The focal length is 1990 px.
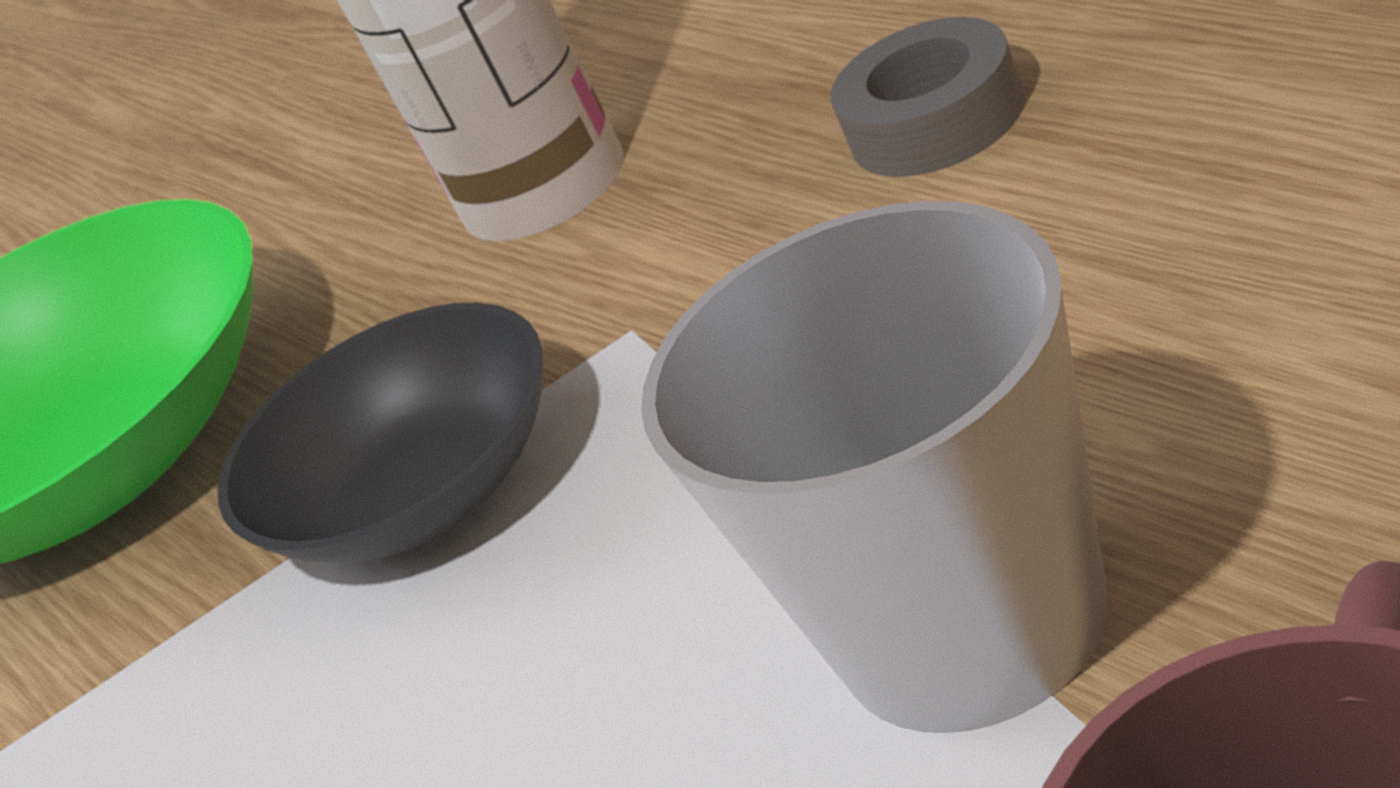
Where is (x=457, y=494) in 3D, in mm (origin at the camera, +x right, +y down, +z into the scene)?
(-61, 25, 503)

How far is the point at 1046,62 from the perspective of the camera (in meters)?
0.598

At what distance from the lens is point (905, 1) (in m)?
0.663

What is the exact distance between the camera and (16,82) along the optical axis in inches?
37.41

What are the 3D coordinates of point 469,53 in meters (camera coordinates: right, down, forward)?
(-0.070, -0.103, 0.602)

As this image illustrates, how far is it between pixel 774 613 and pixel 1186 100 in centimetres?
20.2

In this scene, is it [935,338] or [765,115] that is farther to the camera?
[765,115]

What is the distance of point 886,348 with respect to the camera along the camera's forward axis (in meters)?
0.430

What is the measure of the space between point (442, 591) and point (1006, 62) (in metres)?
0.222

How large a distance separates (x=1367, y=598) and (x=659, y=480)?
0.801ft

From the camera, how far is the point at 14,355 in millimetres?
680

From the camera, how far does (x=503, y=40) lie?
605 millimetres

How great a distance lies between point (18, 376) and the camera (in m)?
0.678

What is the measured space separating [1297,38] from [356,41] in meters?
0.412

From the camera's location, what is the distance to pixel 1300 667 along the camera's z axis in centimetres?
28.5

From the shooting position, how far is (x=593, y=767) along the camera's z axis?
1.454 ft

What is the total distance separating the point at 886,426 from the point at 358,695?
154 mm

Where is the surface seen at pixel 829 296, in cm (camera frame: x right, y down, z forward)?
(2.8, -2.1, 42.4)

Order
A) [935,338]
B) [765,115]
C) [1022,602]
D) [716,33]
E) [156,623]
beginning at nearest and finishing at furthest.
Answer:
[1022,602], [935,338], [156,623], [765,115], [716,33]

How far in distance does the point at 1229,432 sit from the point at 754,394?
0.110m

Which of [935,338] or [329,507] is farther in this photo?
[329,507]

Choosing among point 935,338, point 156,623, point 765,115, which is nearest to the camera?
point 935,338
